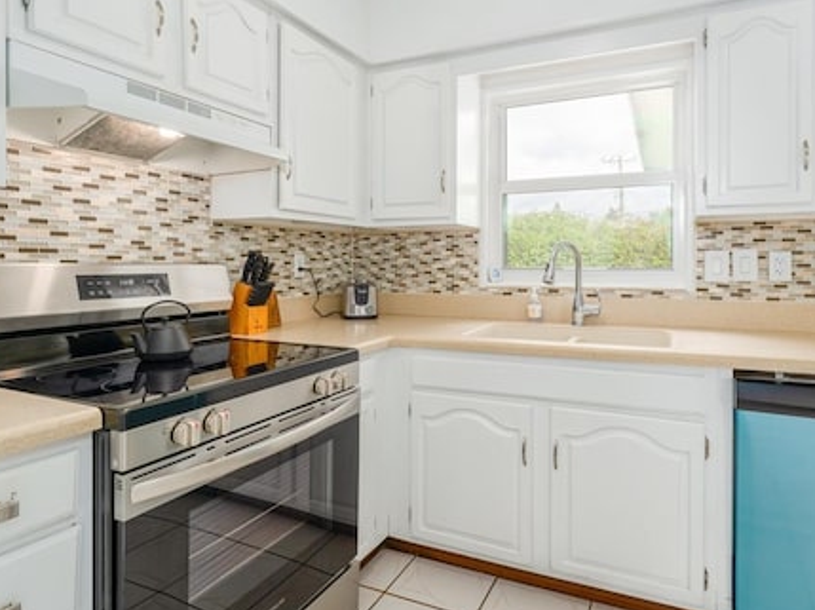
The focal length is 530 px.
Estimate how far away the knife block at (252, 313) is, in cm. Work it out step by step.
Edge pixels: (241, 281), (241, 337)
True size ~ 21.2 cm
Size in the image = 337 - 281 = 56 px
Depth = focal length * true size / size in the image = 530 * 21.2 / 56 = 200.6 cm
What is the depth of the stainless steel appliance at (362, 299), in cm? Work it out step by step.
Edge pixels: (361, 280), (360, 319)
True size ~ 18.6 cm
Size in the image = sqrt((361 - 360)**2 + (319 - 280)**2) = 39 px
Depth = focal length * true size / size in the image = 530 * 18.6 / 39 = 252.8 cm
